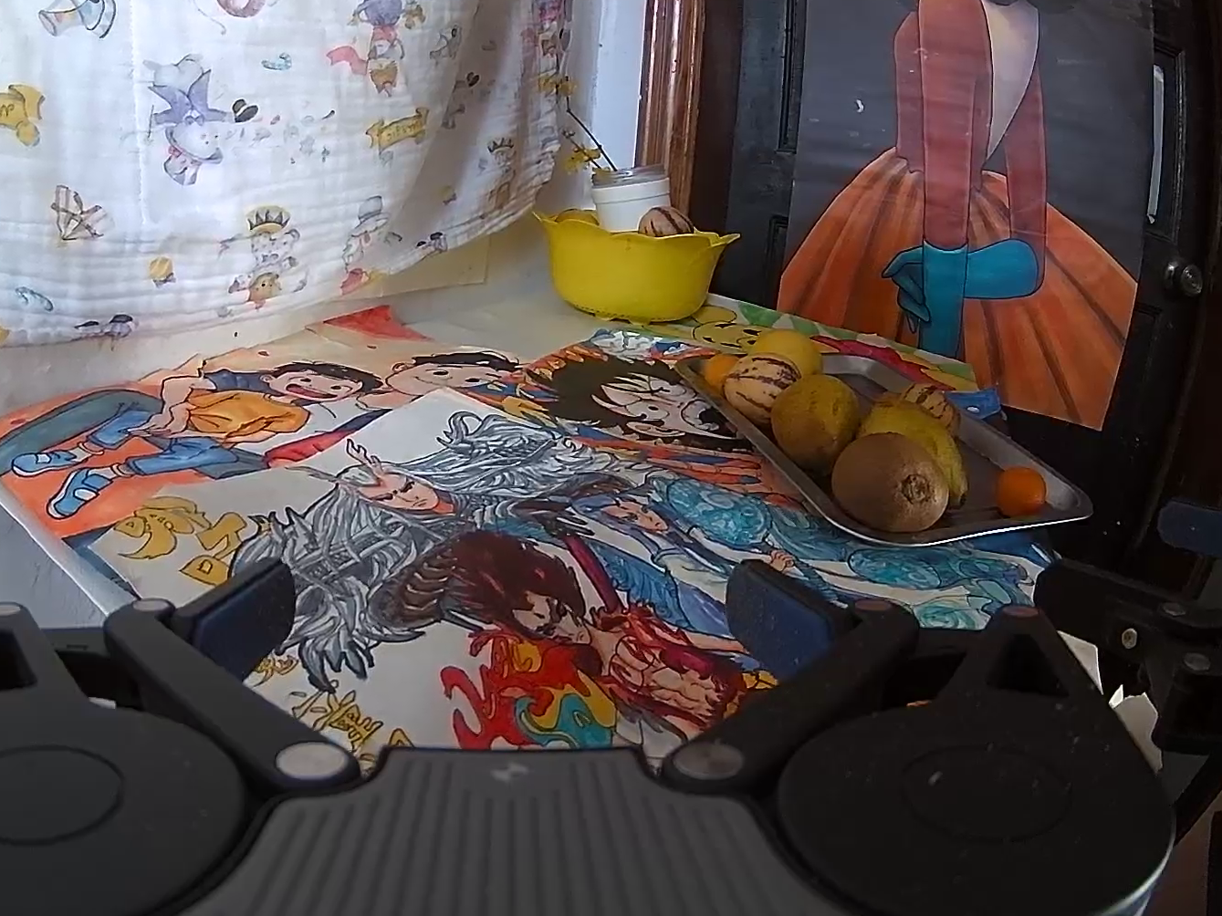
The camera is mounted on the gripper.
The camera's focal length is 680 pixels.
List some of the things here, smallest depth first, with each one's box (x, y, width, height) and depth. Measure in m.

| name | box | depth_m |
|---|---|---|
| colorful anime poster | [93, 390, 951, 373] | 0.235 |
| brown round fruit | [831, 433, 117, 100] | 0.273 |
| orange fruit | [996, 467, 51, 50] | 0.302 |
| yellow green fruit | [859, 401, 109, 106] | 0.329 |
| yellow green fruit | [770, 374, 90, 100] | 0.349 |
| silver metal tray | [677, 354, 416, 193] | 0.391 |
| yellow green fruit | [723, 356, 77, 74] | 0.421 |
| yellow green fruit | [747, 329, 75, 48] | 0.462 |
| orange fruit | [699, 353, 44, 42] | 0.490 |
| colorful anime poster | [512, 328, 241, 126] | 0.498 |
| brown round fruit | [638, 206, 57, 31] | 0.627 |
| yellow plastic basket | [536, 210, 201, 112] | 0.656 |
| white jar | [592, 167, 78, 65] | 0.662 |

